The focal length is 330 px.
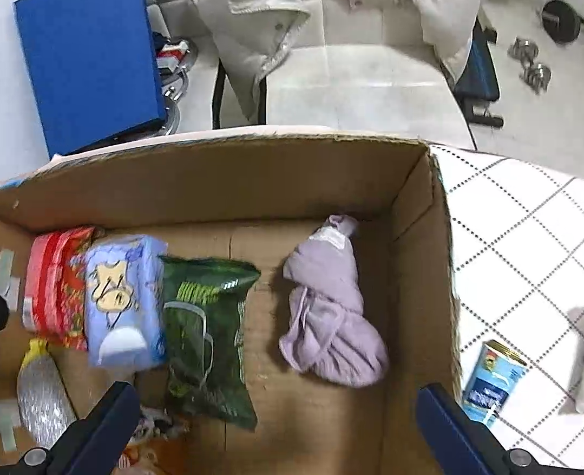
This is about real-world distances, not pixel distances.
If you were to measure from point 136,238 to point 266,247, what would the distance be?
0.318 ft

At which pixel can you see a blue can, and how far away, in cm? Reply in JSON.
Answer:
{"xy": [492, 383], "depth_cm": 20.9}

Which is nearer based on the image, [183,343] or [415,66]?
[183,343]

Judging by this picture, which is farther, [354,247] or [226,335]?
[354,247]

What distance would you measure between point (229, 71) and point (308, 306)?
2.220 ft

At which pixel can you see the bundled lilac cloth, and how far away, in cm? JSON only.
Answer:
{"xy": [327, 323], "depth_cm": 19.2}

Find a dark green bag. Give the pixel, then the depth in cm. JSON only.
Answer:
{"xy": [205, 333], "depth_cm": 18.7}

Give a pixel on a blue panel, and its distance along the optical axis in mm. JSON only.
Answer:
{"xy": [89, 49], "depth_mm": 522}

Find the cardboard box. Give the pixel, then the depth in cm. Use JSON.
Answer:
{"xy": [419, 268], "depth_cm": 17.6}

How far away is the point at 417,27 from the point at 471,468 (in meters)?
0.779

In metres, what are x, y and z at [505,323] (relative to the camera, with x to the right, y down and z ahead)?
(0.182, 0.065, 0.234)

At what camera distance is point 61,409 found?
0.205m

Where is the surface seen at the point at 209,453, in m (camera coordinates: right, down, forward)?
(-0.064, 0.167, 0.215)

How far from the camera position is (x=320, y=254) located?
0.673ft

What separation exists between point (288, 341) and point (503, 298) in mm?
187

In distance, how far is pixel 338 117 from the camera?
0.626 metres

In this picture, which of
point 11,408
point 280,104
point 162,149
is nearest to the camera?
point 162,149

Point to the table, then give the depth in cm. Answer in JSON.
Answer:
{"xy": [549, 225], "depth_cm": 25.1}

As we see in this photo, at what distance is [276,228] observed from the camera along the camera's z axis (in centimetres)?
25.4

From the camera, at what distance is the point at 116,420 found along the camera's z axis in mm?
78

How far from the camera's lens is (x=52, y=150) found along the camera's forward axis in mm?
608

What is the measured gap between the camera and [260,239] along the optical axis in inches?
9.95

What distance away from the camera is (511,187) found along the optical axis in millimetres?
261
